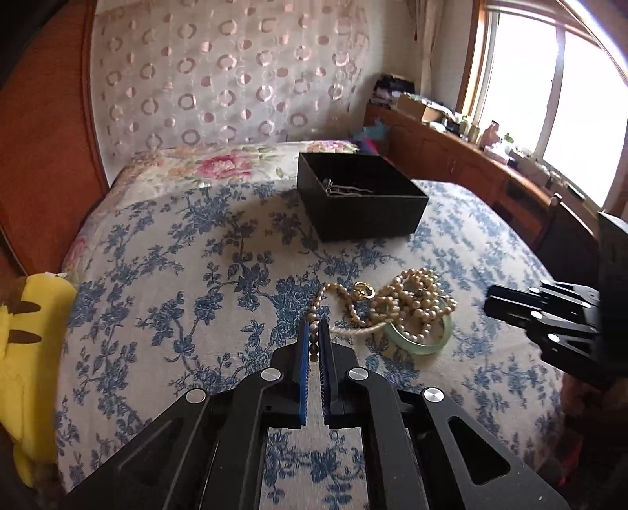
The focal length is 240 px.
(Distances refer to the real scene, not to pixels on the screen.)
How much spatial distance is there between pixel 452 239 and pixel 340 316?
8.36 inches

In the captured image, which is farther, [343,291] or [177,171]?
[177,171]

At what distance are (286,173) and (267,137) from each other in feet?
3.796

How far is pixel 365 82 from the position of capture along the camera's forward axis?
170.2 centimetres

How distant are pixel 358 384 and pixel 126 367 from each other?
0.586ft

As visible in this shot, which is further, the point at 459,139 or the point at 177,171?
the point at 459,139

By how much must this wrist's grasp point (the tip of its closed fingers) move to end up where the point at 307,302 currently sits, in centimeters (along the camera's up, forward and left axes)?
(0.5, 7.3, 0.5)

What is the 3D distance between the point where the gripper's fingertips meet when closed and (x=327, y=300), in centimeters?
7.8

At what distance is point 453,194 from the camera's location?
409mm

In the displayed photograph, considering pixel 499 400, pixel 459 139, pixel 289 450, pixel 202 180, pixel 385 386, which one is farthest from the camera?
pixel 459 139

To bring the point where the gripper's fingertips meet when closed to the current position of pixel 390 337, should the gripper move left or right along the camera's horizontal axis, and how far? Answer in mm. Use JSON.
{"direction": "right", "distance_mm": 63}

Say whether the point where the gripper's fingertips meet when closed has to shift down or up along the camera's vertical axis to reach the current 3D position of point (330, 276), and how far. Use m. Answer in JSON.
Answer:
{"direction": "up", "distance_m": 0.026}

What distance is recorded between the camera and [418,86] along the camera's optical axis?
153.3cm

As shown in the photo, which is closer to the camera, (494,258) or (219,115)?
(494,258)

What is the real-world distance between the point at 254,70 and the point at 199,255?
196.7 cm

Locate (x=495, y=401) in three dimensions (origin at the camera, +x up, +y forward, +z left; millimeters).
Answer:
(-118, 141, -159)

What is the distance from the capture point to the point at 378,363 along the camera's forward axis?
6.67 inches

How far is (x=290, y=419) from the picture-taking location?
0.215 feet

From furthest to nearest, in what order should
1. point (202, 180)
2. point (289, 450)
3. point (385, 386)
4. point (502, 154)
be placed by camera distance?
1. point (502, 154)
2. point (202, 180)
3. point (289, 450)
4. point (385, 386)

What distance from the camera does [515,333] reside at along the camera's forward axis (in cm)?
19.2

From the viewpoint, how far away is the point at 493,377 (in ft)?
0.522

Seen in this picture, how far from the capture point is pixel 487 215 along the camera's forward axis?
0.374 meters

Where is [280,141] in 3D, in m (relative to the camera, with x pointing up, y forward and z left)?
(1.131, 1.945, 0.295)

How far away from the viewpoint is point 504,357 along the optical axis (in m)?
0.172

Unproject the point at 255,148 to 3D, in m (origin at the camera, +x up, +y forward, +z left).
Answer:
(0.653, 1.189, 0.321)

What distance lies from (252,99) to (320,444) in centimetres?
213.7

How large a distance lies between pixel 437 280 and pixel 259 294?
18.4 centimetres
